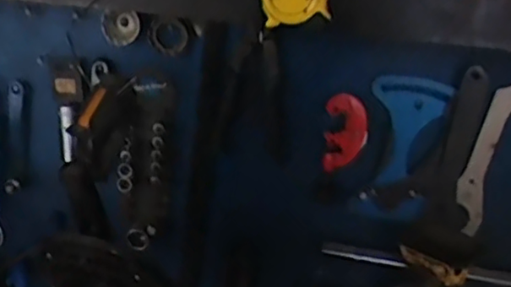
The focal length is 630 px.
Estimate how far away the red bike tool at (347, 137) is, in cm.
82.3
